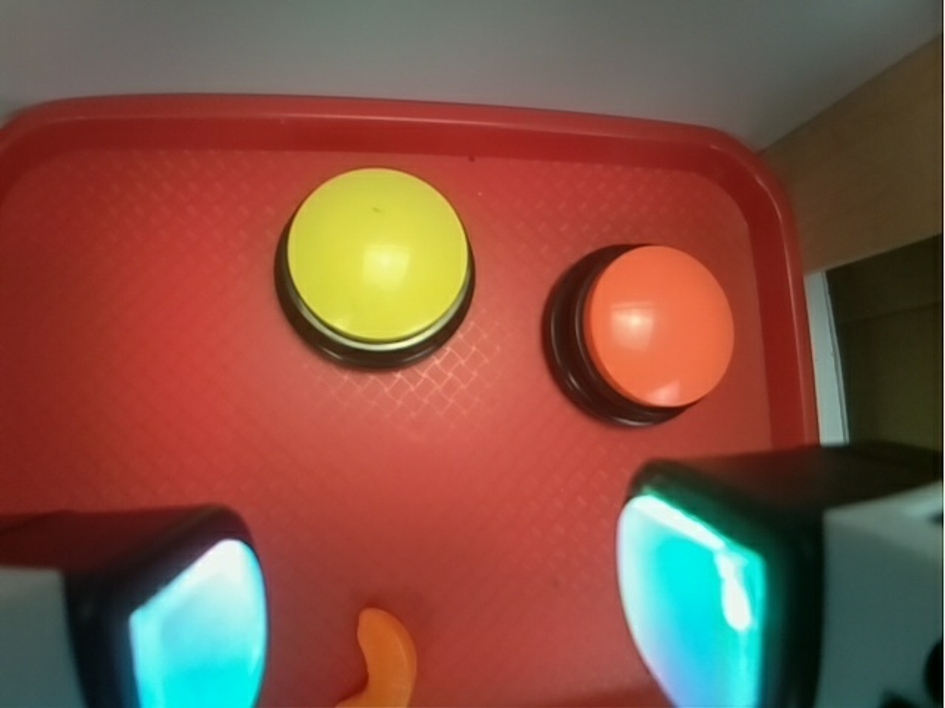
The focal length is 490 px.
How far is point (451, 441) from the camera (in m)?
0.218
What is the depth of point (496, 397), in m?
0.223
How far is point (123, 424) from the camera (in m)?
0.196
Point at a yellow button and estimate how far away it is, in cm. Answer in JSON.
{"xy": [375, 250], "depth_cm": 18.3}
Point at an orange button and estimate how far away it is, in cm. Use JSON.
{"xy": [657, 313], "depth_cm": 20.2}
